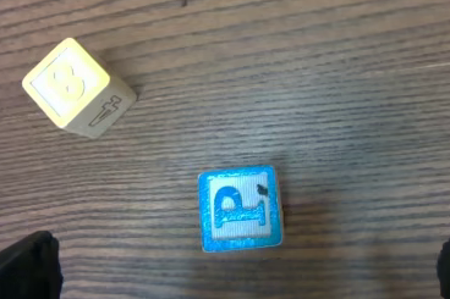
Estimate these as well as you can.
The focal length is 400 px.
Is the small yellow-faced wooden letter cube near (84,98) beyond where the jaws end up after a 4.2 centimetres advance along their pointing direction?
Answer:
Yes
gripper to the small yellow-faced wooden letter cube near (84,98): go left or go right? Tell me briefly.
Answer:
Left, as far as I can tell.
